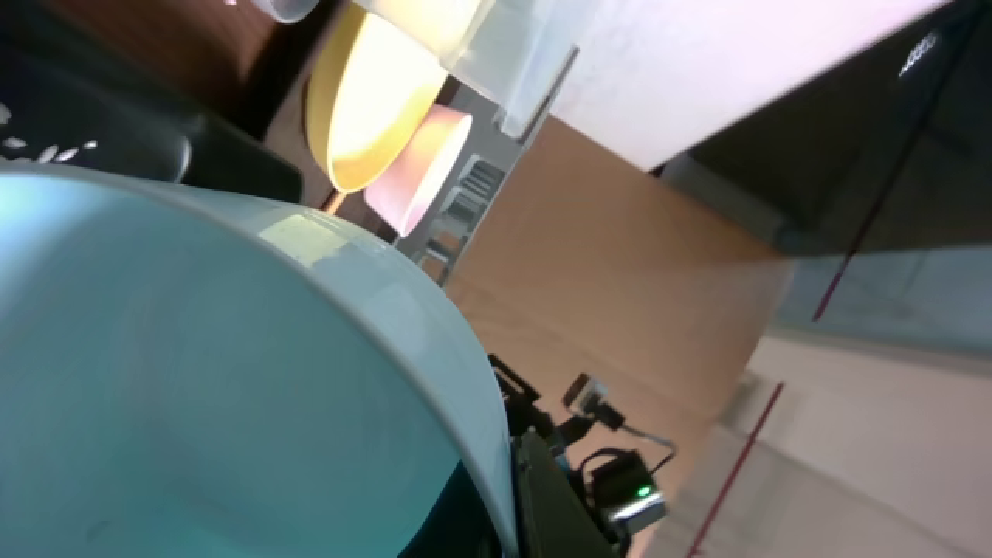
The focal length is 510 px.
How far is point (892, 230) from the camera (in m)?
1.632
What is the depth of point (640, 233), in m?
1.115
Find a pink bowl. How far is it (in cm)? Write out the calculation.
Pixel: (400, 192)
Endpoints: (382, 218), (466, 114)
Span in the image = √((466 - 382)² + (218 - 114)²) = 134 px
Actual span ≈ 10.7 cm
Depth = focal length · actual span / span in the image = 510 · 10.7 / 134 = 40.7 cm
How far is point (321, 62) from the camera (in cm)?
21.6
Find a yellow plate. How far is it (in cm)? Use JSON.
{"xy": [377, 79], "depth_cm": 31.8}
